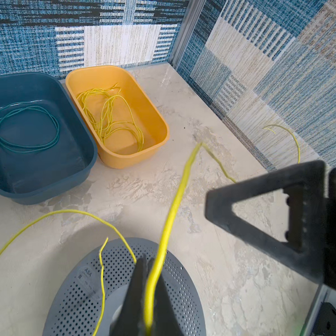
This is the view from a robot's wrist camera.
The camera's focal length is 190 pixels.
Measured from the camera, the spot at pixel (158, 30) is 586 mm away.
From the viewpoint of this photo, the yellow bin located at (94, 69) is 428 mm away.
Along the camera's viewing axis, the spot at pixel (42, 284) is 263 mm out.
The range from the camera to the grey perforated spool located at (80, 300) is 222 mm.
